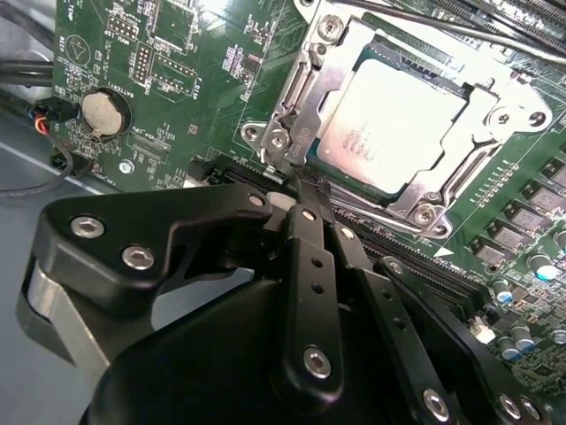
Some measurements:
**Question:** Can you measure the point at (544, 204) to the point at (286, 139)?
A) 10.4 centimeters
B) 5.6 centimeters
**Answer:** A

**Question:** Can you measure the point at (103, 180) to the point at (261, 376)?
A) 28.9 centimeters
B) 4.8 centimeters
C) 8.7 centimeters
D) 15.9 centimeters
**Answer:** D

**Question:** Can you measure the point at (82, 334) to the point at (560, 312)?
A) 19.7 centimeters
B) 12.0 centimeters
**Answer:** A

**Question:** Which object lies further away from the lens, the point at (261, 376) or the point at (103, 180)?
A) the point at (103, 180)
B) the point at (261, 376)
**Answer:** A

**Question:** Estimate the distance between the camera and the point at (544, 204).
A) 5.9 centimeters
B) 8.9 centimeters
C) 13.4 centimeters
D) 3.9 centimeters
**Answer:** C

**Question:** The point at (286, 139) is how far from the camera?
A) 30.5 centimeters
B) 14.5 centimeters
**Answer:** B

